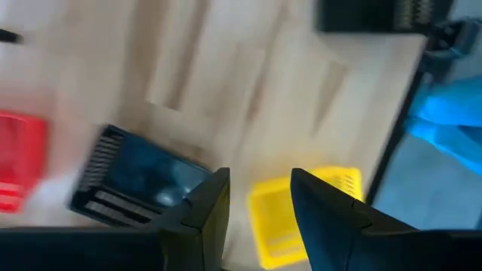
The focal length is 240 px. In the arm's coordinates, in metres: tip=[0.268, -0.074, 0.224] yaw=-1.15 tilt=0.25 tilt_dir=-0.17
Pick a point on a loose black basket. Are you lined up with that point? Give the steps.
Loose black basket: pixel (135, 177)
Spot straight below the gripper: (227, 126)
Offset right in the picture ≈ -0.126 m
Offset up in the picture ≈ -0.066 m
Picture right, in the arm's axes = (cos(yaw), sin(yaw)) = (cos(-1.15), sin(-1.15)) = (0.408, -0.913)
Picture up, in the arm's axes = (-sin(yaw), cos(yaw)) = (0.913, 0.408)
Move = offset right × picture right + offset up × picture up = -0.126 × (0.408, -0.913) + (-0.066) × (0.913, 0.408) = (-0.112, 0.088) m
New position = tip + move = (0.268, -0.074) + (-0.112, 0.088) = (0.156, 0.014) m
Distance to move = √((-0.112)² + 0.088²) = 0.142 m
Lined up (within 0.02 m)? 0.142 ≥ 0.02, so no
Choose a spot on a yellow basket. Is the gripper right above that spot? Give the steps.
Yellow basket: pixel (277, 220)
Spot straight below the gripper: (227, 126)
Offset right in the picture ≈ 0.075 m
Offset up in the picture ≈ -0.143 m
Picture right, in the arm's axes = (cos(yaw), sin(yaw)) = (cos(-1.15), sin(-1.15)) = (0.408, -0.913)
Picture up, in the arm's axes = (-sin(yaw), cos(yaw)) = (0.913, 0.408)
Move = offset right × picture right + offset up × picture up = 0.075 × (0.408, -0.913) + (-0.143) × (0.913, 0.408) = (-0.100, -0.127) m
New position = tip + move = (0.268, -0.074) + (-0.100, -0.127) = (0.168, -0.201) m
Distance to move = √((-0.100)² + (-0.127)²) = 0.162 m
Lined up (within 0.02 m)? 0.162 ≥ 0.02, so no
